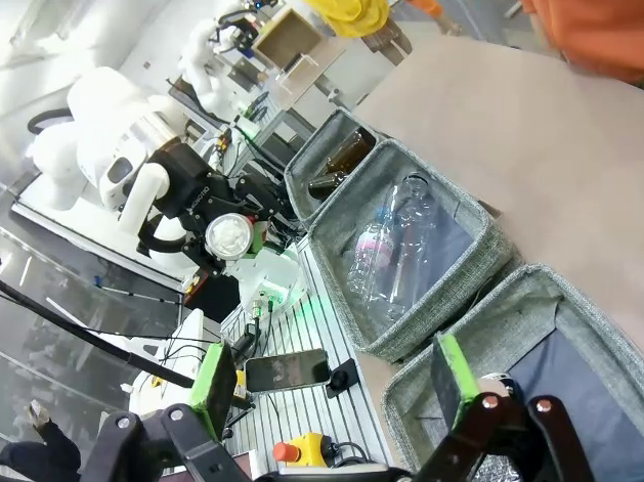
- Point x=367, y=37 or point x=543, y=331: which one is nearer the camera?
- point x=543, y=331
- Depth estimate for point x=253, y=126, please. In metres, please.
- 2.189 m
- How far into the scene is point x=110, y=184, counting from the camera? In metres, please.
- 0.357 m
- Is it more than 0.3 m from the camera to point x=363, y=389? True or false?
- true
- which one closer to camera, point x=227, y=261 or point x=613, y=329?
- point x=613, y=329
- Distance, point x=613, y=329 to point x=543, y=331? In metres, please.
- 0.113 m
